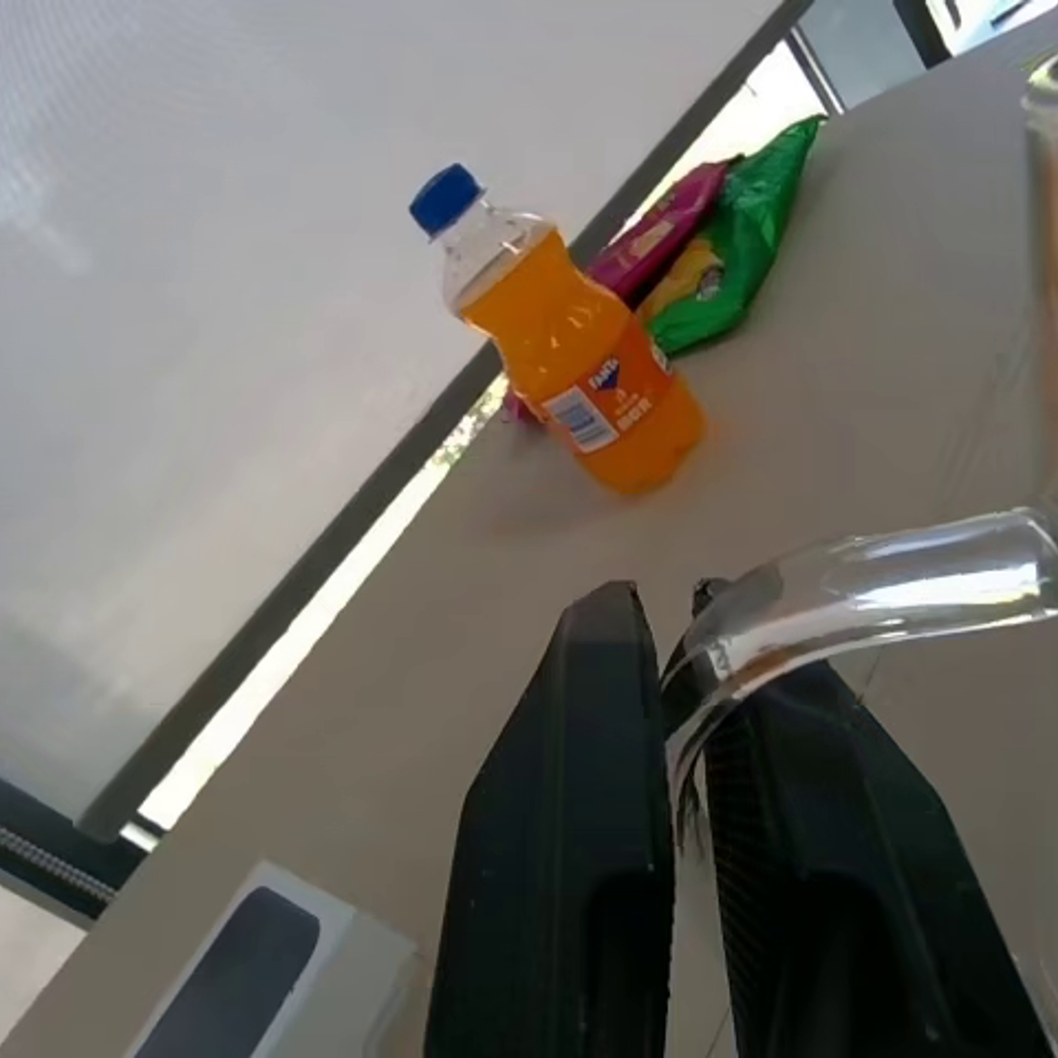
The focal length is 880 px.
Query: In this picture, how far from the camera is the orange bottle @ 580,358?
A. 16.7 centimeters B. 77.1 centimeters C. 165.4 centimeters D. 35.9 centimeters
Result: D
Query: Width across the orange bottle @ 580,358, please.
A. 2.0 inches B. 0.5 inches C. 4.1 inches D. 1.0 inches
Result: A
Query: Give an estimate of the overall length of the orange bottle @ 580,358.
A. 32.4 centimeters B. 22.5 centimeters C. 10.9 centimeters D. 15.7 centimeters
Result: D
